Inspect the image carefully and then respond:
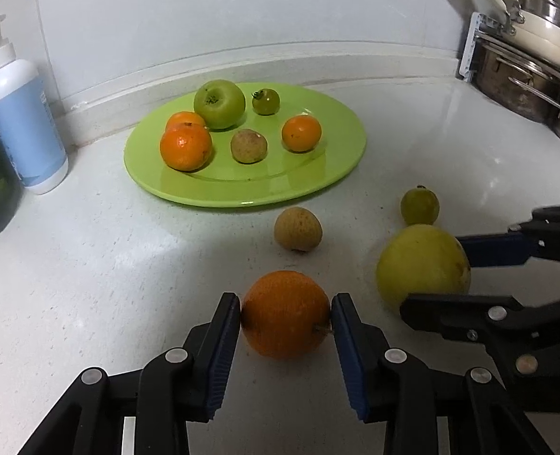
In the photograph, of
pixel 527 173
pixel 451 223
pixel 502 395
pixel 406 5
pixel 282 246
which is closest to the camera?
pixel 502 395

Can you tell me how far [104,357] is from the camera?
0.127 m

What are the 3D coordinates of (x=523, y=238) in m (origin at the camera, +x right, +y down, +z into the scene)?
(0.123, 0.006, 0.110)

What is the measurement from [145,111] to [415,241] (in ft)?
1.043

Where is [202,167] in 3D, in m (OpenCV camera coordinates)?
(-0.063, -0.049, 0.230)

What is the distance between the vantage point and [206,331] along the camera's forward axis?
0.307ft

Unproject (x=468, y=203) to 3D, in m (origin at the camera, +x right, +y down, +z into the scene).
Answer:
(0.161, -0.021, 0.214)

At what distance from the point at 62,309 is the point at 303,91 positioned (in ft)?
1.032

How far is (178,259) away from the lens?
0.174m

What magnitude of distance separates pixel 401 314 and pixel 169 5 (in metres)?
0.355

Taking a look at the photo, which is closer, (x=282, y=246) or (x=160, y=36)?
(x=282, y=246)

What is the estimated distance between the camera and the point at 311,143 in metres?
0.233

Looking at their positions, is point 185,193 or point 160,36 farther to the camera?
point 160,36

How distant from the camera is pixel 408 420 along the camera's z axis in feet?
0.165

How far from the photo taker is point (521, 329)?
66mm

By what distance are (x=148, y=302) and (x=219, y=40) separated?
0.304 meters

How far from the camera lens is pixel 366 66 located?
39.8cm

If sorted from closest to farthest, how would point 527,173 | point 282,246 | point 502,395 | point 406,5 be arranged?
point 502,395 < point 282,246 < point 527,173 < point 406,5

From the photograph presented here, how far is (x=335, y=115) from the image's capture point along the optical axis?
0.276 m

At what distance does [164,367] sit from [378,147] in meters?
0.262

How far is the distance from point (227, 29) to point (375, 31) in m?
0.242

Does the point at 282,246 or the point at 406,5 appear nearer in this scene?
the point at 282,246

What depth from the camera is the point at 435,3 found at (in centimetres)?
36.6
